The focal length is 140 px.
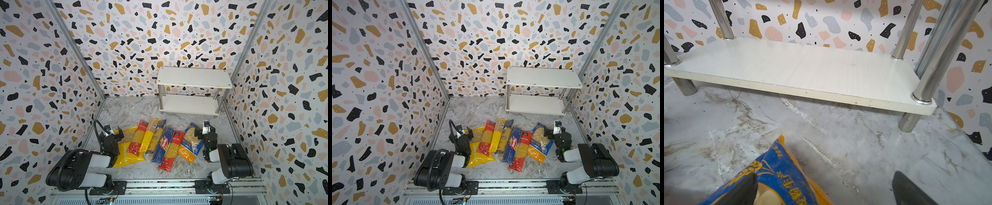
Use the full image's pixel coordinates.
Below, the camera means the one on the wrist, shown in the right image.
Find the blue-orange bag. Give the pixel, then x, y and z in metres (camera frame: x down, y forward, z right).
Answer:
(781, 183), at (0.069, 0.126, -0.043)

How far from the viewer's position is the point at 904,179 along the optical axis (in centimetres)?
8.4

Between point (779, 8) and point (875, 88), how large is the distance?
1.202 ft

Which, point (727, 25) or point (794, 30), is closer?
point (727, 25)

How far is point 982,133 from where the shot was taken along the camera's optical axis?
297 mm

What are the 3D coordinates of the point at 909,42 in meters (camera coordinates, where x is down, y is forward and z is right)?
(-0.181, 0.441, 0.260)

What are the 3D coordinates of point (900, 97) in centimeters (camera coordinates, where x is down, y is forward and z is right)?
(-0.7, 22.4, 11.7)

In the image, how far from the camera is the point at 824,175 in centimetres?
18.9

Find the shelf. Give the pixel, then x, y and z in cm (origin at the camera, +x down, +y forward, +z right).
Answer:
(801,68), at (-6.5, 27.8, -5.3)

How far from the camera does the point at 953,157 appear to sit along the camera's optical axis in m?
0.23

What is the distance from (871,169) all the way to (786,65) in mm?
236

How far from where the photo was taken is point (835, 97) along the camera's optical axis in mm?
225

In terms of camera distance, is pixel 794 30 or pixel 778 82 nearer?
pixel 778 82

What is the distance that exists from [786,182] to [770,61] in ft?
0.78

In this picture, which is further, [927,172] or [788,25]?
[788,25]

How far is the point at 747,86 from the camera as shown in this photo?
9.38 inches

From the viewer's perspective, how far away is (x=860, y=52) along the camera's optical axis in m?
0.36

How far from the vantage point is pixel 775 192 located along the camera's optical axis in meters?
0.12

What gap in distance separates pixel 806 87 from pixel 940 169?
238mm
